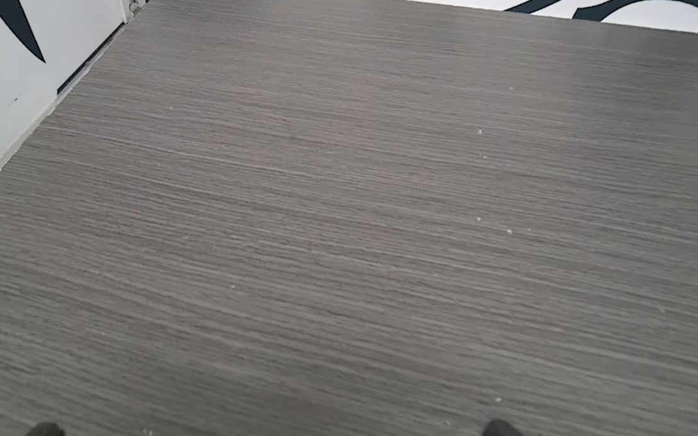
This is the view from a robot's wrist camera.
**Quick one: depth of point (151, 245)? [cm]**
20.6 cm.

**Q: distance between point (100, 384) and point (59, 241)? [cm]**
8.3 cm.

**Point (673, 226) or point (429, 290), which one's closer?**
Point (429, 290).

**From the camera, how far is point (100, 384)? [cm]**
15.9 cm.

**Could you estimate how far point (340, 226) is from the camera? [cm]**
23.2 cm.

**How much distance separates the camera from point (34, 274)? [cm]**
18.4 cm.

